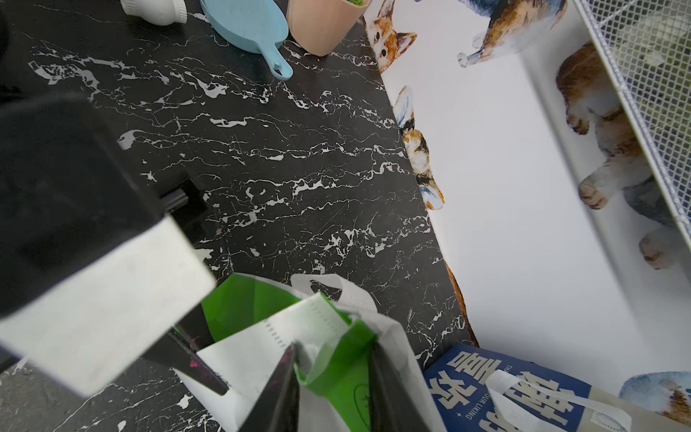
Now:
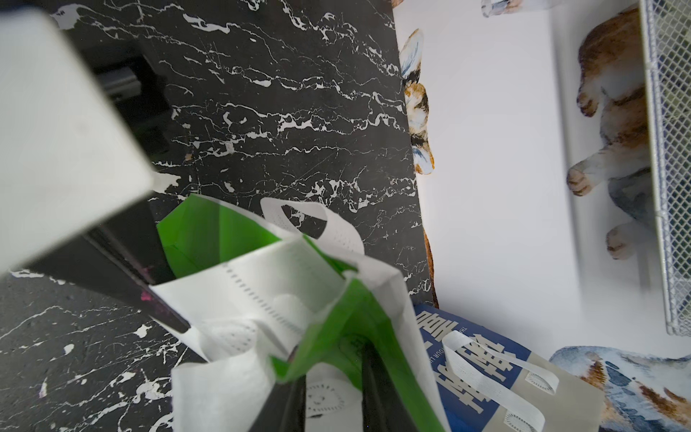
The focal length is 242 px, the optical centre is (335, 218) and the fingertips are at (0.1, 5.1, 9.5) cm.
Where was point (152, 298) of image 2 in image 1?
[198, 364]
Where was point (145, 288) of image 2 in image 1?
[193, 356]
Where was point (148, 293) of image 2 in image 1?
[195, 360]
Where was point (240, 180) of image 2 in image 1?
[263, 244]
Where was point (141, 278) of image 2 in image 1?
[190, 348]
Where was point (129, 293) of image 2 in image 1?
[181, 362]
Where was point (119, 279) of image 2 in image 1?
[174, 351]
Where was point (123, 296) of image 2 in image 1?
[177, 365]
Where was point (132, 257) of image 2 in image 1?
[184, 330]
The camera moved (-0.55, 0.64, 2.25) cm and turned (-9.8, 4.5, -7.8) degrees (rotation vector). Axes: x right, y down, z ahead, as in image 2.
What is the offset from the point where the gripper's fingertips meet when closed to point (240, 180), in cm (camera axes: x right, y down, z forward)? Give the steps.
Same point in image 1: (263, 244)
Lens distortion: small, but non-square pixels can throw off triangulation
Depth ≈ 30.3 cm
Right of the camera ≈ -12.0 cm
Down from the camera ≈ -4.5 cm
From the fingertips = (right, down, depth) - fingertips = (-12.0, -4.5, 30.3) - (0.1, 5.1, 9.5) = (-12.1, -9.6, 20.8) cm
If I closed now, would that point be between the fingertips? no
